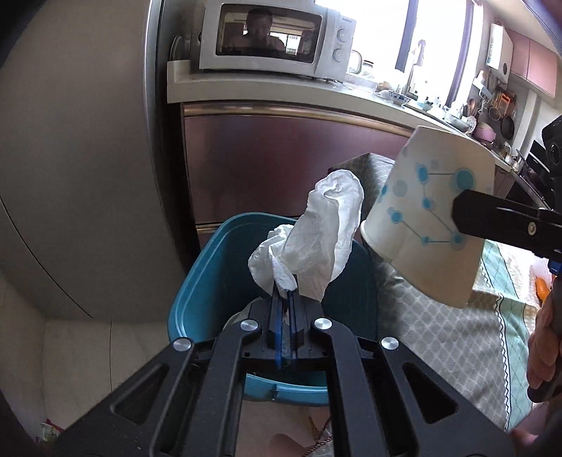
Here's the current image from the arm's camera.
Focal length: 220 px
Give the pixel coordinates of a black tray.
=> no black tray in view
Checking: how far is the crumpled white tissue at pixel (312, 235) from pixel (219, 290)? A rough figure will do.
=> approx. 8in
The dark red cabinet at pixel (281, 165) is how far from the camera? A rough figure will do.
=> approx. 21in
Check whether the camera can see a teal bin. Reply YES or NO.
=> YES
